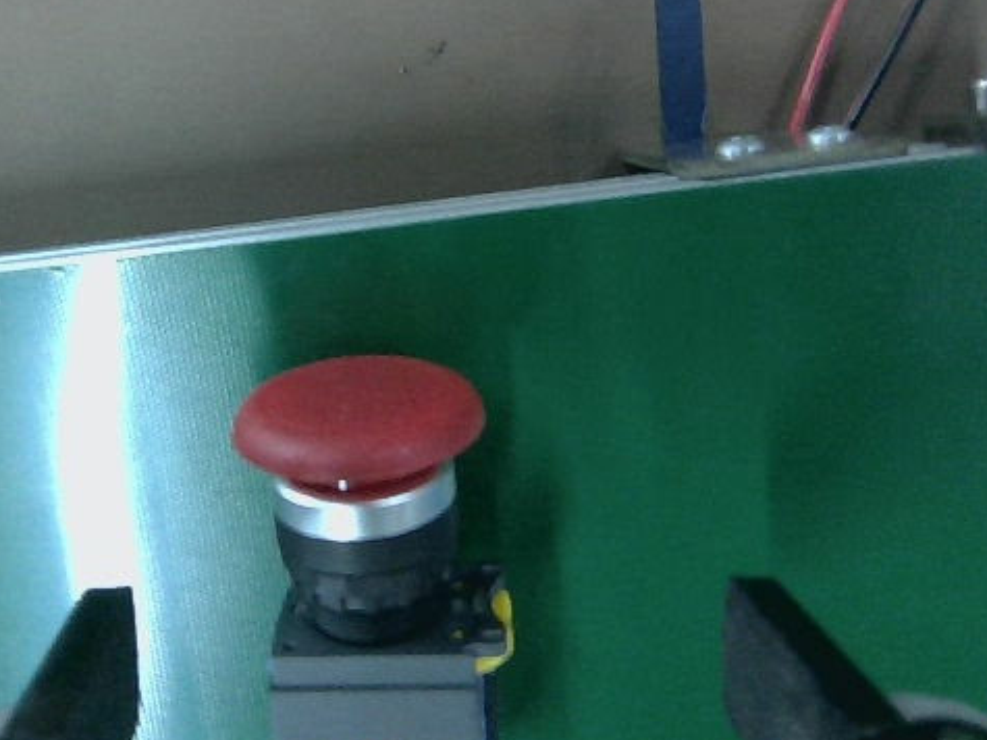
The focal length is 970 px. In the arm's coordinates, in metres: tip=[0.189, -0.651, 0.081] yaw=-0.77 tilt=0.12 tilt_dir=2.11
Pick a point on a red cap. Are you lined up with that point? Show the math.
Red cap: pixel (345, 423)
Going straight down, the gripper lands at: (424, 603)
Offset right in the picture ≈ -0.012 m
Offset up in the picture ≈ 0.032 m
Picture right, in the arm's axes = (cos(yaw), sin(yaw)) = (cos(-0.77), sin(-0.77)) = (0.718, -0.696)
Picture up, in the arm's axes = (-sin(yaw), cos(yaw)) = (0.696, 0.718)
Move = offset right × picture right + offset up × picture up = -0.012 × (0.718, -0.696) + 0.032 × (0.696, 0.718) = (0.014, 0.031) m
Goal = tip + move = (0.189, -0.651) + (0.014, 0.031) = (0.203, -0.620) m
Distance to move = √(0.014² + 0.031²) = 0.034 m
Lined up (within 0.02 m)? 0.034 ≥ 0.02, so no
